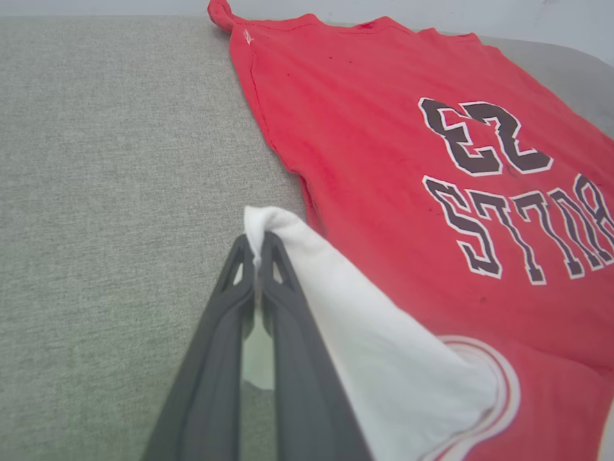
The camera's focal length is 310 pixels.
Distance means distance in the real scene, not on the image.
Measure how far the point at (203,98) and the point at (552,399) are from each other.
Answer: 25.8 centimetres
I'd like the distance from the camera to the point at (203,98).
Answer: 21.1 centimetres
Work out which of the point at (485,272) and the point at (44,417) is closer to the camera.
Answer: the point at (44,417)
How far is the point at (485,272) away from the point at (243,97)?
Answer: 19.3 centimetres
